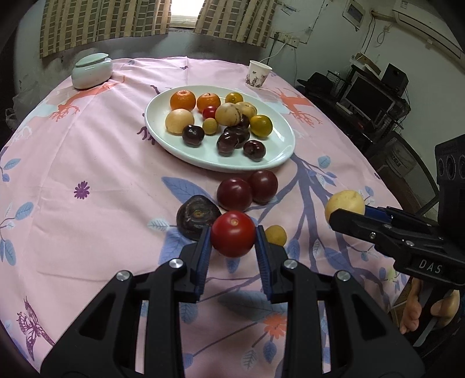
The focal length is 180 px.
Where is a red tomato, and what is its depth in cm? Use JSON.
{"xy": [232, 233], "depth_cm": 11.1}
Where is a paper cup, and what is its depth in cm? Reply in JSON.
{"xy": [258, 74], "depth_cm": 45.5}
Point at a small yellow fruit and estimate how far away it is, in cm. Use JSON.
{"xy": [275, 234], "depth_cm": 17.4}
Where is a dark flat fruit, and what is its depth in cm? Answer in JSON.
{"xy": [195, 214], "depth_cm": 16.9}
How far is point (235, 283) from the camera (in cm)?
15.1
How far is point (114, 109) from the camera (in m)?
0.28
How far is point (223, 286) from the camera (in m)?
0.15
